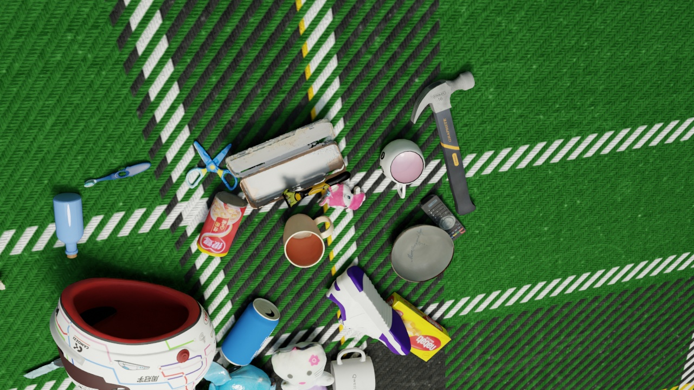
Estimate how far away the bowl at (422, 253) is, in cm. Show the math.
Edge pixels: (390, 253), (453, 253)
Real size across the line of sight ≈ 14.4 cm
Size in the image = 453 - 390 = 63 px
Focal length ≈ 500 px
Distance from the camera = focal length · real size / size in the image = 500 · 14.4 / 63 = 114.3 cm
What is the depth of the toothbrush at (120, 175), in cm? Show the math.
Edge pixels: (83, 185), (151, 164)
Real size across the line of sight ≈ 13.6 cm
Size in the image = √((151 - 83)² + (185 - 164)²) = 71 px
Distance from the camera = focal length · real size / size in the image = 500 · 13.6 / 71 = 95.8 cm
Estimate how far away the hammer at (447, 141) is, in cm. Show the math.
Edge pixels: (460, 73), (460, 214)
Real size across the line of sight ≈ 30.3 cm
Size in the image = 214 - 73 = 141 px
Distance from the camera = focal length · real size / size in the image = 500 · 30.3 / 141 = 107.4 cm
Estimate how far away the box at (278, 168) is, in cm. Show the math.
Edge pixels: (239, 184), (338, 145)
Real size across the line of sight ≈ 21.1 cm
Size in the image = √((338 - 239)² + (184 - 145)²) = 106 px
Distance from the camera = focal length · real size / size in the image = 500 · 21.1 / 106 = 99.5 cm
